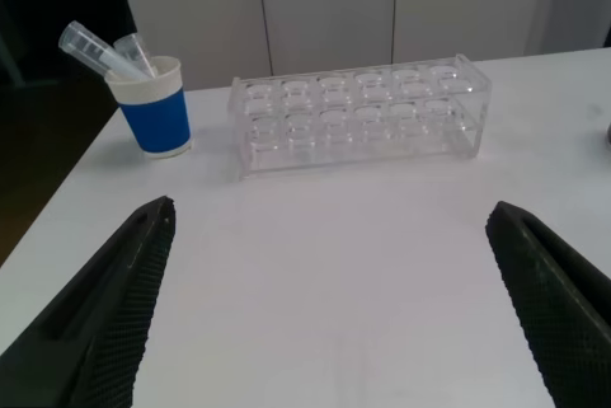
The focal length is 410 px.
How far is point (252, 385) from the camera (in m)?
0.247
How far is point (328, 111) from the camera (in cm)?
38.2
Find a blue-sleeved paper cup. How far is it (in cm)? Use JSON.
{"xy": [151, 99], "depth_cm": 41.6}
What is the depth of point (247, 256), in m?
0.332
